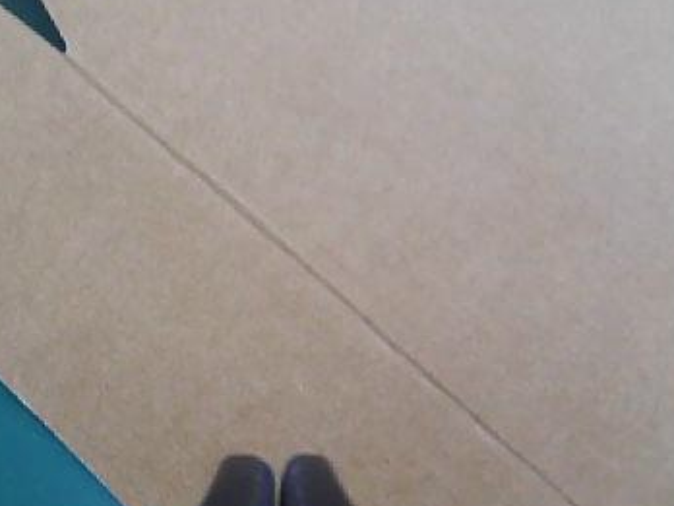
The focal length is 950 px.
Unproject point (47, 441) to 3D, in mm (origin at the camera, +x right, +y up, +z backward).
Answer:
(-95, -62, -306)

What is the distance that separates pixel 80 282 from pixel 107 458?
0.059 m

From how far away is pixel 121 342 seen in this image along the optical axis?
31.1 centimetres

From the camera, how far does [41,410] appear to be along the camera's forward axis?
30.8 cm

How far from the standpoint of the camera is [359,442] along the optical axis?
11.78 inches

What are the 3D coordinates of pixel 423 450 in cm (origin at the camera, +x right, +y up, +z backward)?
(2.6, -6.1, -29.7)

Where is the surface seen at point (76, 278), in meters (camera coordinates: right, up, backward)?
(-0.088, -0.008, -0.316)

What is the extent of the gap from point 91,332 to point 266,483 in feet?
0.709

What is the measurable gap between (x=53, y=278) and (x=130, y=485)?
74 millimetres

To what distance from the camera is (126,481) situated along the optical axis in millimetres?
301

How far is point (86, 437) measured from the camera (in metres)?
0.305

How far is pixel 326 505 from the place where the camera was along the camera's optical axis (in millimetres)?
103

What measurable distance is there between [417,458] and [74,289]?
12.5cm

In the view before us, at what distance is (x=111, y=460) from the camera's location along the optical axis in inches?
11.94

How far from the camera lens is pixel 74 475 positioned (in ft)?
0.995

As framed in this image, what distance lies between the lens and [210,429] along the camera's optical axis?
30.3cm
